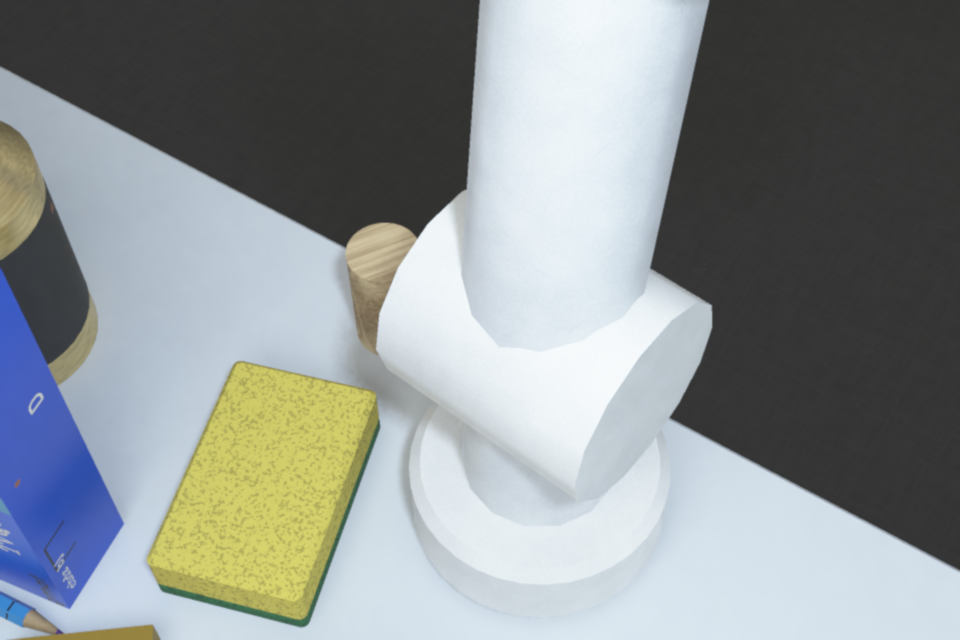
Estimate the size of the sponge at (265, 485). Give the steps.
Physical size ≈ 8.9 cm
Edge pixels: (222, 607), (306, 375)
Size in pixels = √((306 − 222)² + (607 − 375)²) = 247 px
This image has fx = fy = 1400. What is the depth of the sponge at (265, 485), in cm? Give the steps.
Distance from the camera = focal length × physical size ÷ size in pixels = 1400 × 8.9 ÷ 247 = 50.4 cm
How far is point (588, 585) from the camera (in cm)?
47.4
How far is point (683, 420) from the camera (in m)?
1.451
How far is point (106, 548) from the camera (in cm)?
50.8
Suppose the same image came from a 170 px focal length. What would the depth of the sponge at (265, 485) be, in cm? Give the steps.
Distance from the camera = focal length × physical size ÷ size in pixels = 170 × 8.9 ÷ 247 = 6.1 cm
